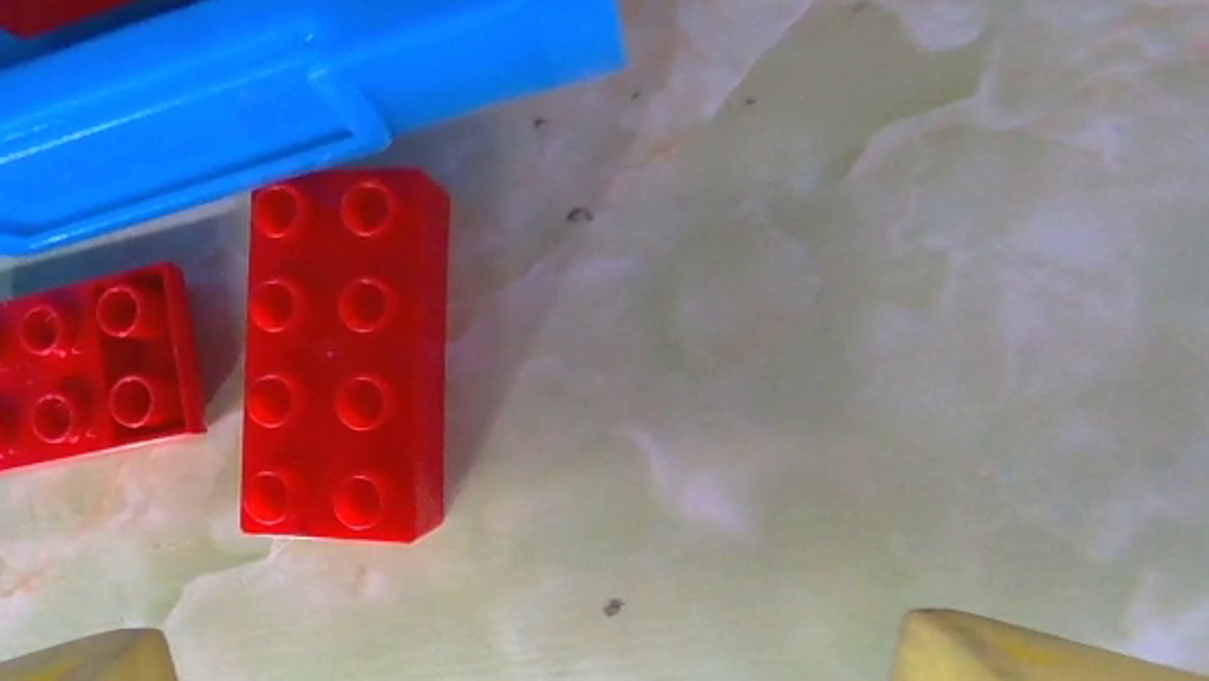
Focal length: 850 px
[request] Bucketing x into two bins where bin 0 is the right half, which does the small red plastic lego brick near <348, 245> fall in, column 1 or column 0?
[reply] column 1
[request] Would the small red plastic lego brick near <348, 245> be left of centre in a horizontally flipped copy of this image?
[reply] no
